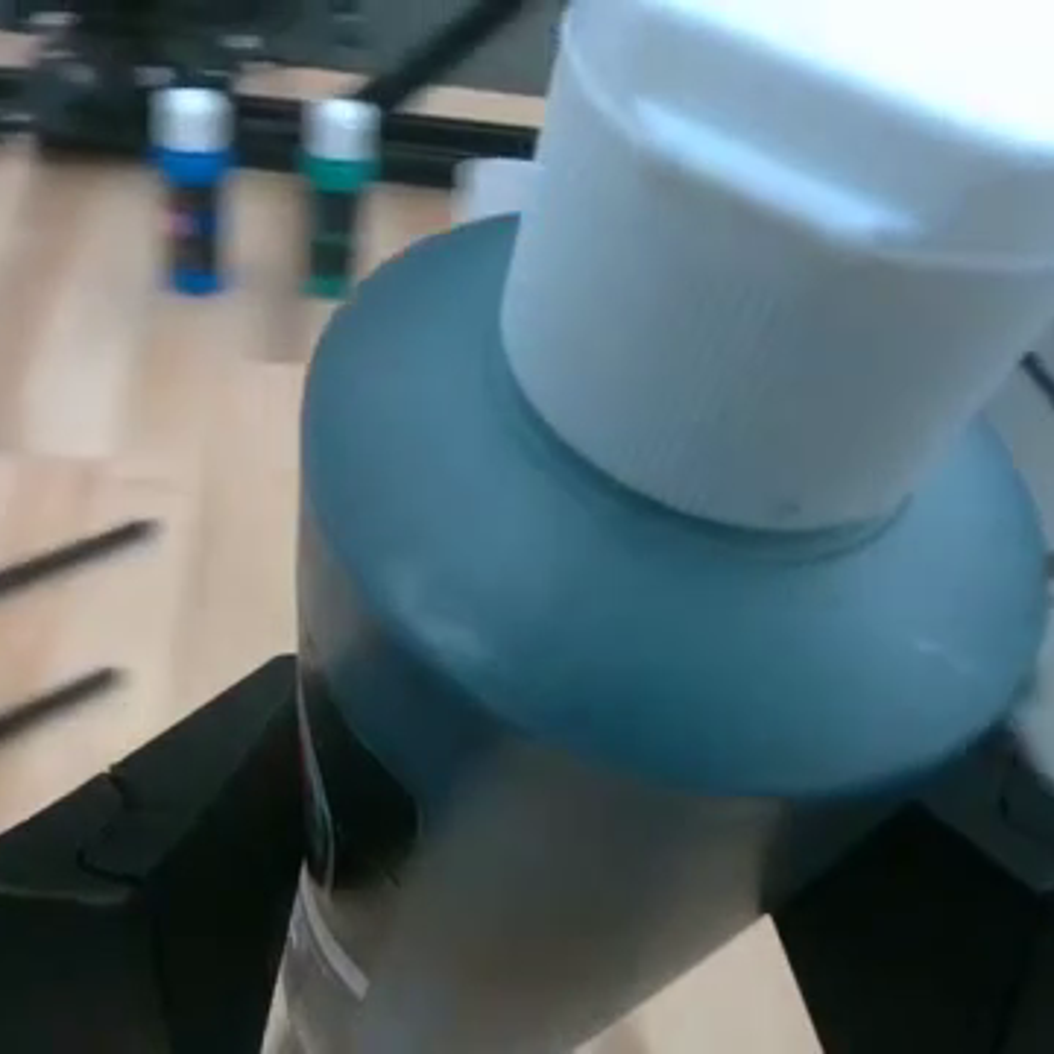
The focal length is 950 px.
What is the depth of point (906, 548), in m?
0.055
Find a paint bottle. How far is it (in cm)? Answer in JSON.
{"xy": [194, 121], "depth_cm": 45.1}
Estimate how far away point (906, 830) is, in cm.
7.2
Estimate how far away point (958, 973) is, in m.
0.067
